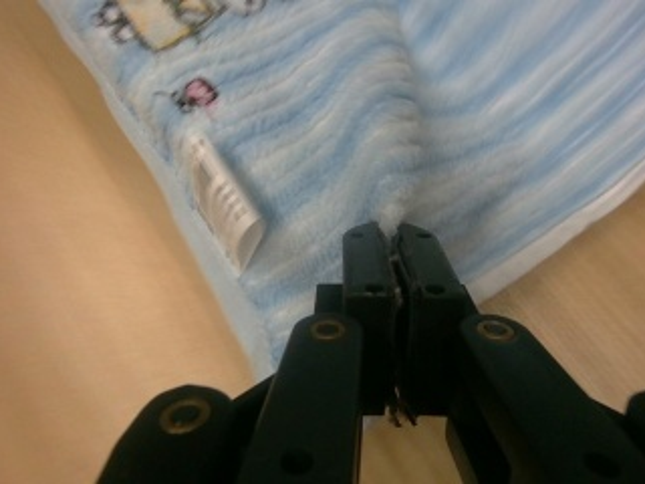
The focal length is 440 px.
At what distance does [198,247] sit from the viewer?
0.524ft

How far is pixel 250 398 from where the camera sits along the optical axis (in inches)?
2.66

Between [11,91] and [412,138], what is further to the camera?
[11,91]

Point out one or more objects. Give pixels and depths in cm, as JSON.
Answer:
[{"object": "white ribbed label", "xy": [222, 202], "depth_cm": 13.9}]

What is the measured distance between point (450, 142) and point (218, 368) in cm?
11.7

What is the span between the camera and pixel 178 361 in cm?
15.1

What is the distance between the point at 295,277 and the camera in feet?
0.47

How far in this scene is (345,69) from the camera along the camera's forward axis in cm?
16.3

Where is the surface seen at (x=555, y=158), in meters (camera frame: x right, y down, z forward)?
(0.088, -0.032, 0.161)

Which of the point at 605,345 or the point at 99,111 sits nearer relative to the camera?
the point at 605,345

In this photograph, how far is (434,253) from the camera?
3.72 inches

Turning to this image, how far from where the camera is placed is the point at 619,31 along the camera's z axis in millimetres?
163

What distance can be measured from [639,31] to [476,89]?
0.216ft

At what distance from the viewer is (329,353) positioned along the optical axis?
0.222ft

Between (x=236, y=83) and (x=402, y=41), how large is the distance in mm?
67

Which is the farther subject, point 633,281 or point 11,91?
point 11,91

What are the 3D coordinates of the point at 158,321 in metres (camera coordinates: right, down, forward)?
(-0.057, 0.028, 0.155)
